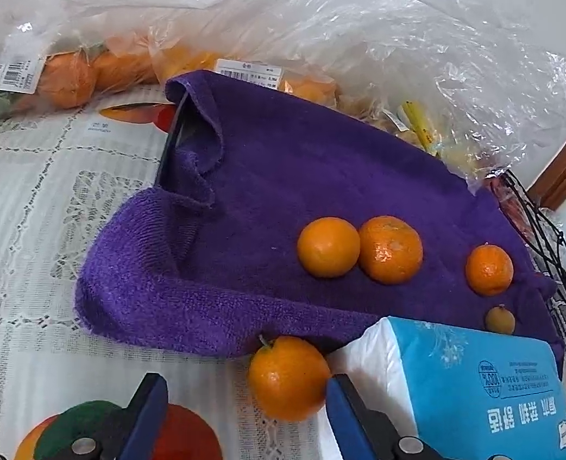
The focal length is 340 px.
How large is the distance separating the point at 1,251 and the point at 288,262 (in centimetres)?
15.1

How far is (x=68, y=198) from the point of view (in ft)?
0.51

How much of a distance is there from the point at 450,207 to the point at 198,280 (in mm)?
284

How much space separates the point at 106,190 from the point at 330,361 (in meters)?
0.15

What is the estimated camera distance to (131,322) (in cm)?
11.3

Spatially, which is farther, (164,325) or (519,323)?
(519,323)

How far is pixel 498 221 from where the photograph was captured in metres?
0.31

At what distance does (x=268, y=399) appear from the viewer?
10.9 centimetres

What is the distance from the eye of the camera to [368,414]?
0.275 feet

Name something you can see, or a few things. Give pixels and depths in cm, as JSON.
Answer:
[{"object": "blue tissue pack", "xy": [470, 396], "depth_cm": 9.4}, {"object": "small yellowish fruit", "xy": [500, 320], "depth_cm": 21.1}, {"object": "orange", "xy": [289, 377], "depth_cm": 11.0}]

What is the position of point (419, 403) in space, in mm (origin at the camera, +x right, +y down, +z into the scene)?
(45, 52, 88)

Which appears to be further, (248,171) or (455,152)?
(455,152)

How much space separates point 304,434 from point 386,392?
1.88 inches

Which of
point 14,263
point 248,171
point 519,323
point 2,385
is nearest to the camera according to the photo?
point 2,385

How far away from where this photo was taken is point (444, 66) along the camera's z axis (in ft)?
0.81

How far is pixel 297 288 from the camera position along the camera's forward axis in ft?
0.55

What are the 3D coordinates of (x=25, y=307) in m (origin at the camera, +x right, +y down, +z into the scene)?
(-0.110, 0.028, 0.109)

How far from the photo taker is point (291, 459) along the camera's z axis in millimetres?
113
